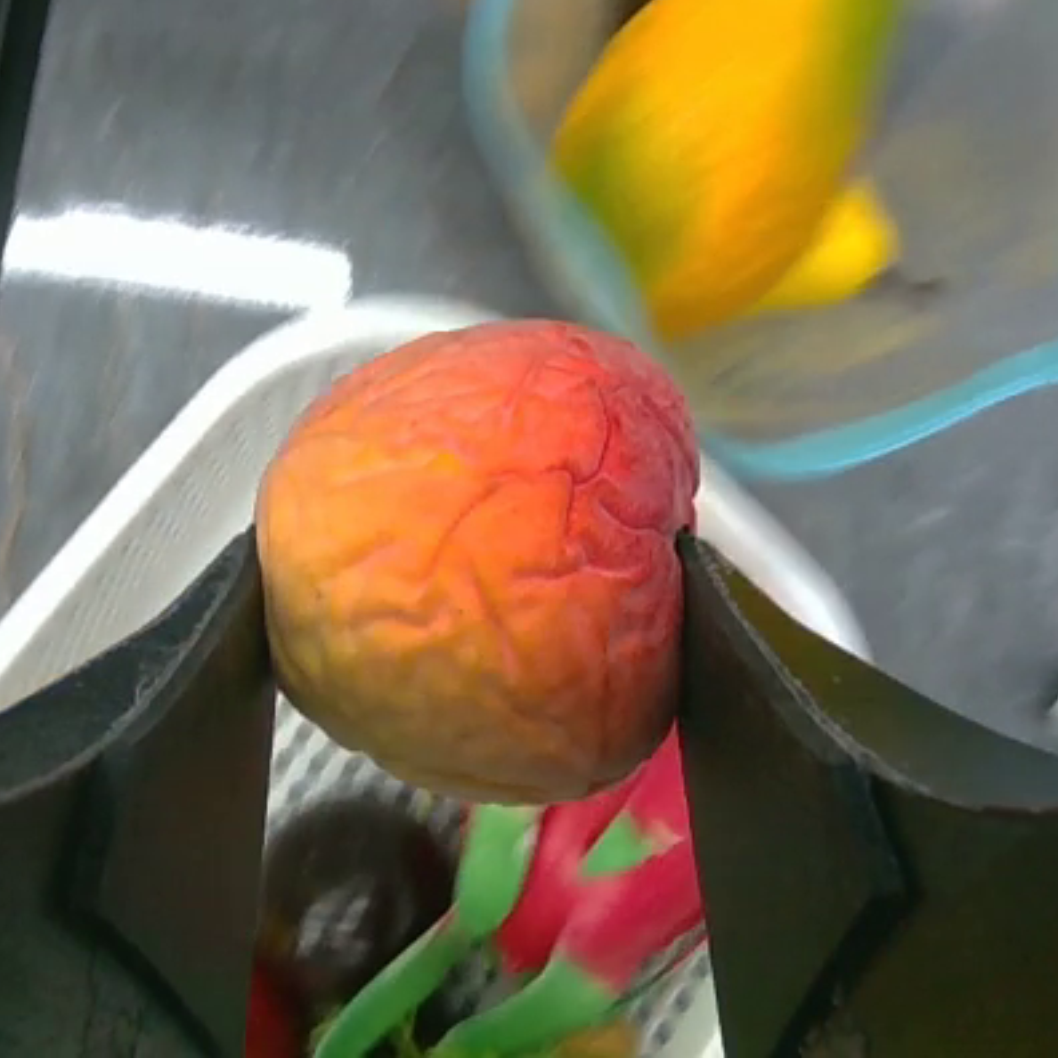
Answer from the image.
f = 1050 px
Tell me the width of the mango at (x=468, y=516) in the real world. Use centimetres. 5 centimetres.
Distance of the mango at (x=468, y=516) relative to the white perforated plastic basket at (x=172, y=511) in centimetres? 22 centimetres.
